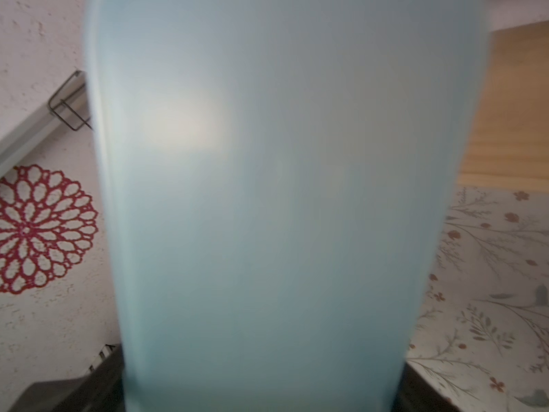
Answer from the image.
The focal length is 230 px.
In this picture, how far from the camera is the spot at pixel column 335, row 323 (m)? 0.067 m.
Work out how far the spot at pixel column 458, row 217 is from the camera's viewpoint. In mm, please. 398 mm.
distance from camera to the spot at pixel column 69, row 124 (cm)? 34.8 cm.
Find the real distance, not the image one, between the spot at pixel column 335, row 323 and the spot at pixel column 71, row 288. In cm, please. 56.3 cm.
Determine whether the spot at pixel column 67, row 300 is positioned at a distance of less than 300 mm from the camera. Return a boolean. False
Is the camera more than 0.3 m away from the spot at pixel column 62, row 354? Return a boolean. True
